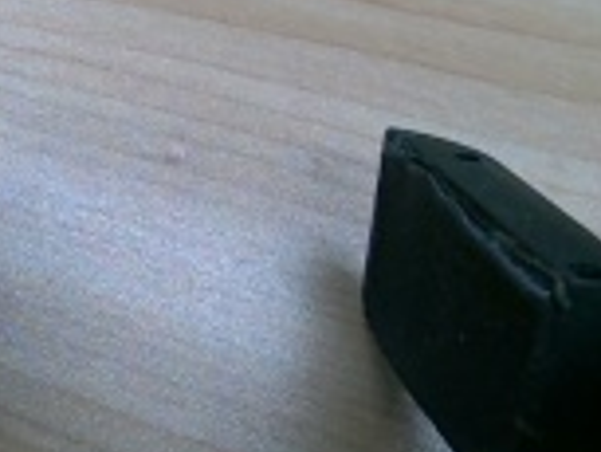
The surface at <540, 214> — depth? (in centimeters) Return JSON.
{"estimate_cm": 8.3}
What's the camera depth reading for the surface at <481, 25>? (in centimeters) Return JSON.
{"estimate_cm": 13.9}
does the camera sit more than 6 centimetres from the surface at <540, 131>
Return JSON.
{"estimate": true}
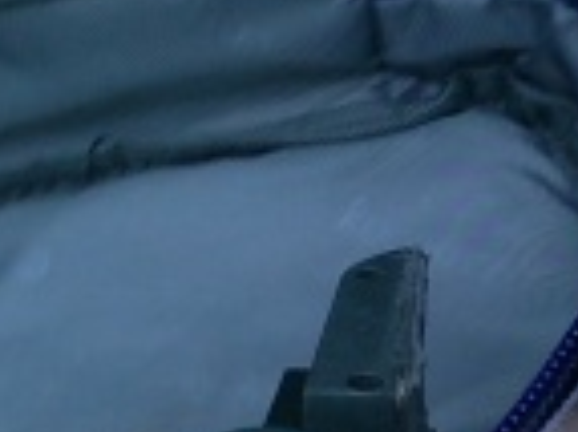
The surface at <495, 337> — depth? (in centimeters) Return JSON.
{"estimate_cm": 14.9}
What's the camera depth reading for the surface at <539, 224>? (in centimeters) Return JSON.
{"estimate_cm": 16.4}
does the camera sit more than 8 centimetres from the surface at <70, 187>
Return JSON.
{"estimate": true}
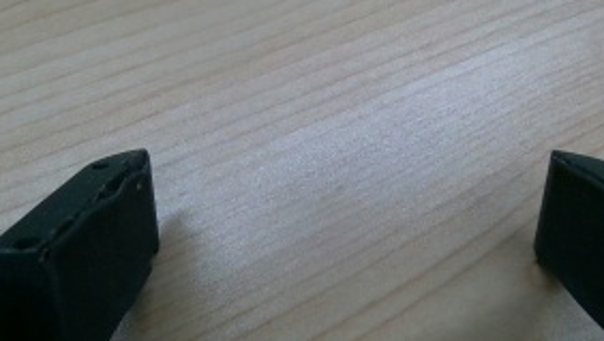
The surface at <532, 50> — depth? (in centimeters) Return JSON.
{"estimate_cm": 12.5}
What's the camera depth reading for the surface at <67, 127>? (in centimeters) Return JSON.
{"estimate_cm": 11.4}
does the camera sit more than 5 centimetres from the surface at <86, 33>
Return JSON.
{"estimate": true}
